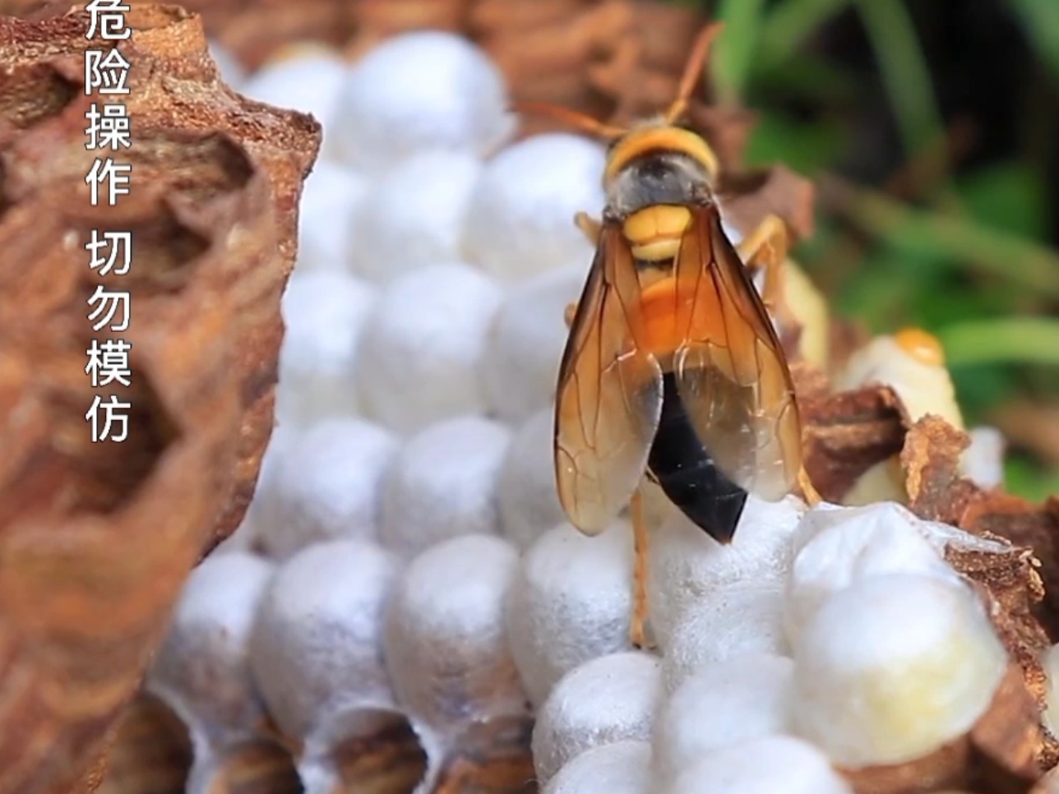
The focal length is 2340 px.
How wide is the wasp from the gripper's point of view?
A) 10.2 cm
B) 2.3 cm
C) 1.1 cm
D) 4.9 cm
C)
Need the wasp's length.
A) 3.2 cm
B) 6.3 cm
C) 12.6 cm
A)
Estimate the distance from the camera to the wasp.
A) 21.7 cm
B) 7.2 cm
C) 37.8 cm
D) 12.5 cm
D)
